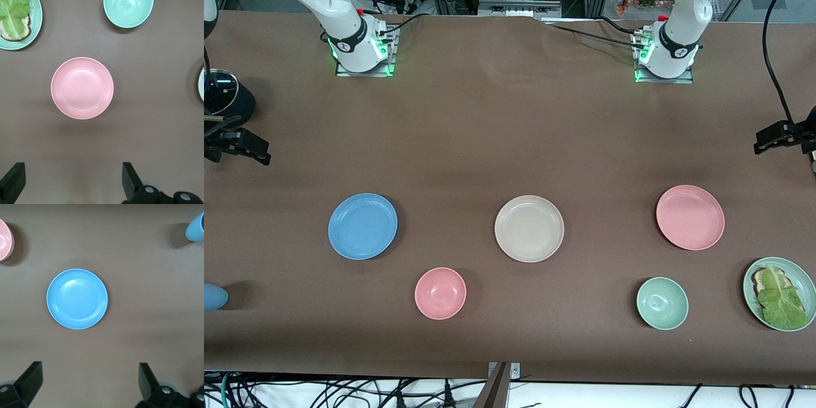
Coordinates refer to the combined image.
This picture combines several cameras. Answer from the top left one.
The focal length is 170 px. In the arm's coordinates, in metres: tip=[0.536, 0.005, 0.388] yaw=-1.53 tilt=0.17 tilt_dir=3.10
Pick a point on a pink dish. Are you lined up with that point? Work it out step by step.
Pink dish: pixel (82, 88)
Spot straight below the gripper: (82, 92)
Offset right in the picture ≈ 0.000 m
Offset up in the picture ≈ 0.015 m
Picture right, in the arm's axes = (cos(yaw), sin(yaw)) = (cos(-1.53), sin(-1.53)) = (0.041, -0.999)
Picture up, in the arm's axes = (-sin(yaw), cos(yaw)) = (0.999, 0.041)
Move = offset right · picture right + offset up · picture up = 0.000 · (0.041, -0.999) + 0.015 · (0.999, 0.041) = (0.015, 0.001) m
New position = tip + move = (0.536, 0.005) + (0.015, 0.001) = (0.551, 0.006) m
Length of the move = √(0.015² + 0.001²) = 0.015 m
Lined up (within 0.02 m)? 0.015 < 0.02, so yes
